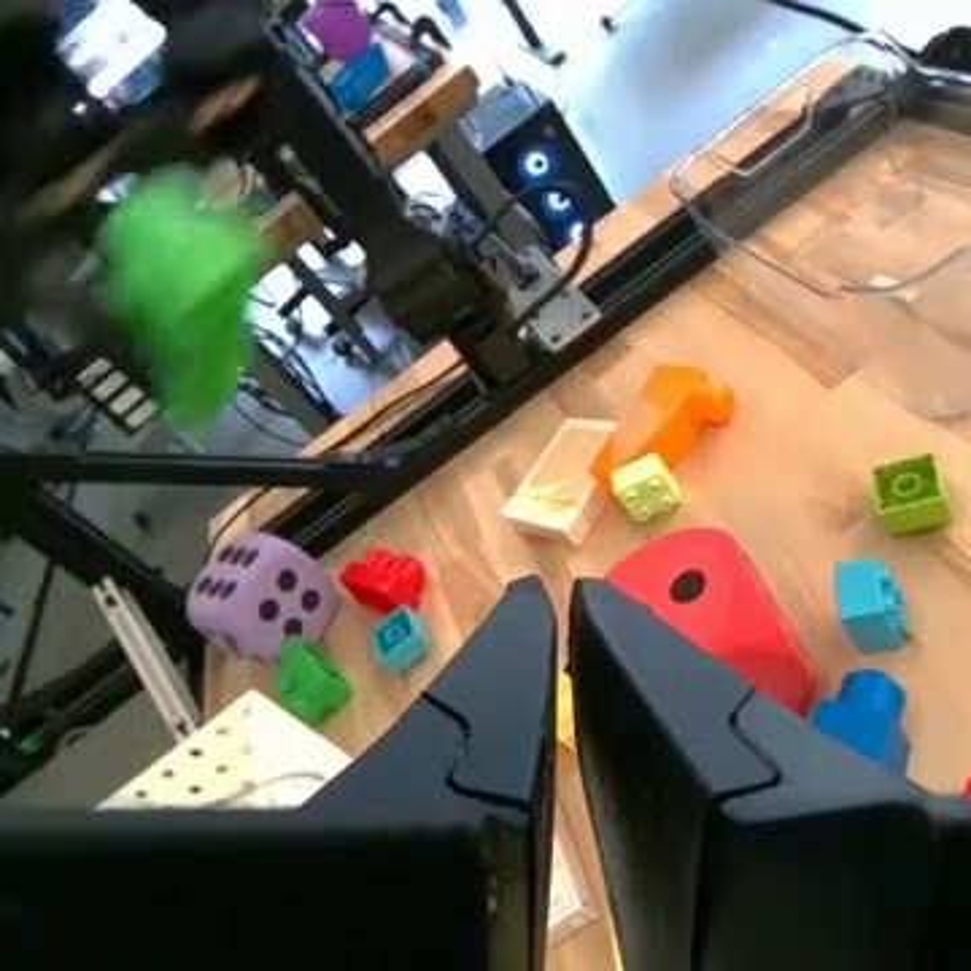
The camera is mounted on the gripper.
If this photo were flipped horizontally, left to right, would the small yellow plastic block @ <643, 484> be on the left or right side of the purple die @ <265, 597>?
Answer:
Left
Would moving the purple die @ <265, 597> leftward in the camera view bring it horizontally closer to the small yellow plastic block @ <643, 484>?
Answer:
No
